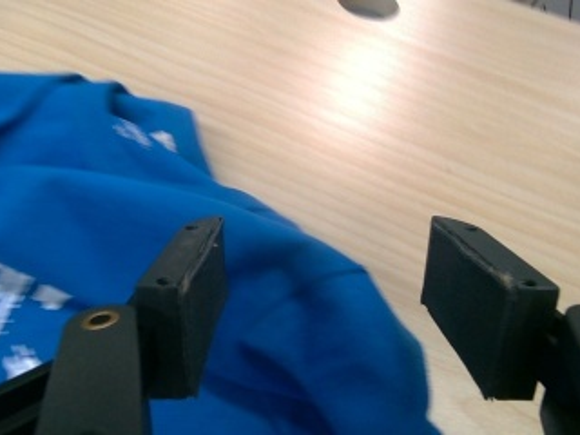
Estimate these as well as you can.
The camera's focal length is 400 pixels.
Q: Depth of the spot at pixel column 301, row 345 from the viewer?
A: Somewhere near 10.8 centimeters.
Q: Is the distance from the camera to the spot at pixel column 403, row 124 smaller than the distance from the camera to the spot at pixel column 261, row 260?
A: no
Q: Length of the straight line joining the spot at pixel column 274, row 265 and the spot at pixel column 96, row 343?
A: About 6.1 centimeters, straight-line.
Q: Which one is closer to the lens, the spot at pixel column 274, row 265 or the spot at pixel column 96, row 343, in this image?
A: That's the spot at pixel column 96, row 343.
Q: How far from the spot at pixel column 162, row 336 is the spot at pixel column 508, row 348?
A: They're about 6.1 centimeters apart.
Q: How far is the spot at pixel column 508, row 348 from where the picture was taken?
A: Close to 7.0 centimeters.
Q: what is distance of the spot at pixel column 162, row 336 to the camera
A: 6.8 centimeters.
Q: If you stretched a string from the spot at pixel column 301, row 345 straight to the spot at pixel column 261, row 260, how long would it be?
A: That's roughly 2.6 centimeters.
